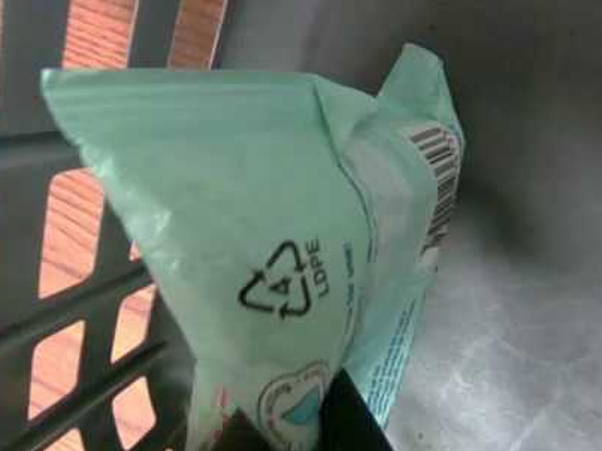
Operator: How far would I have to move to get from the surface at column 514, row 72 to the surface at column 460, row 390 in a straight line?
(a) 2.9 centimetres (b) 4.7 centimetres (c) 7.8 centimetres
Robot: c
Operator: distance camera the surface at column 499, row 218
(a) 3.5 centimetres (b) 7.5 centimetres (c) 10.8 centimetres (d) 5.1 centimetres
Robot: c
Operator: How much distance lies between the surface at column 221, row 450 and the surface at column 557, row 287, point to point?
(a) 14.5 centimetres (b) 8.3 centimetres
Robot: b
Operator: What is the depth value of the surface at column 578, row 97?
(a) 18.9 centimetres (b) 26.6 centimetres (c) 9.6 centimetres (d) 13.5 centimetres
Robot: c
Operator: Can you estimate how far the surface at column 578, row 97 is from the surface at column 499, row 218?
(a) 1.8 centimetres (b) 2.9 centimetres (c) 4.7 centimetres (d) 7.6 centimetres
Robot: b
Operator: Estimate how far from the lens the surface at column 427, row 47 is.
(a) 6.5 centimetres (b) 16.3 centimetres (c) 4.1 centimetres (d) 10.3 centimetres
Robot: d
